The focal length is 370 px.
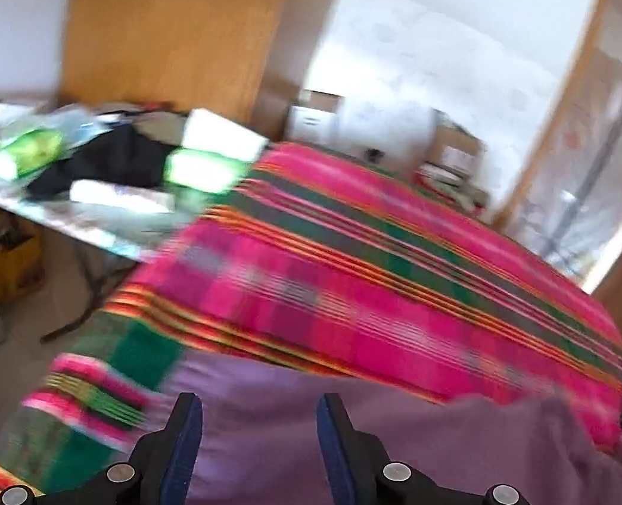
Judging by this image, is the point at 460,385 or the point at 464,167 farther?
the point at 464,167

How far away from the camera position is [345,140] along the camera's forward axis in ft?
4.972

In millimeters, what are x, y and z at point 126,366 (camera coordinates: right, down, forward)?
(-98, 59, 170)

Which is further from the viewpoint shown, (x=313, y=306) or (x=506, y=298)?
(x=506, y=298)

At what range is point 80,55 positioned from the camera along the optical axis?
100.4cm

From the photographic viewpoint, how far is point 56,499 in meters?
0.054

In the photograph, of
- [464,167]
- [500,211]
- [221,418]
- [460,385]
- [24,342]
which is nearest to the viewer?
[221,418]

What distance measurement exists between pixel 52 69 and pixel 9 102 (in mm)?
231

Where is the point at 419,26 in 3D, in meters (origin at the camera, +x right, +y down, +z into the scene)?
(0.449, -0.902, 1.216)

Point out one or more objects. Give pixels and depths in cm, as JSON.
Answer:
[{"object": "wooden wardrobe", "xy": [176, 5], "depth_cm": 86.6}, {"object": "cluttered folding table", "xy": [75, 208], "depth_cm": 46.0}]

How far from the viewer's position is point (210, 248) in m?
0.279

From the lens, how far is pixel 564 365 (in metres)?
0.352

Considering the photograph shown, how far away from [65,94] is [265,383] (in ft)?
4.799

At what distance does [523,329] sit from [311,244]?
0.268 metres

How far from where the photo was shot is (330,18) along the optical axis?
127.9 centimetres

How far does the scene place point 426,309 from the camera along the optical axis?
0.323m

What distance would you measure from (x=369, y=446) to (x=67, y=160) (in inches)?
24.66

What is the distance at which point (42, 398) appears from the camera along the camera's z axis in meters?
0.136
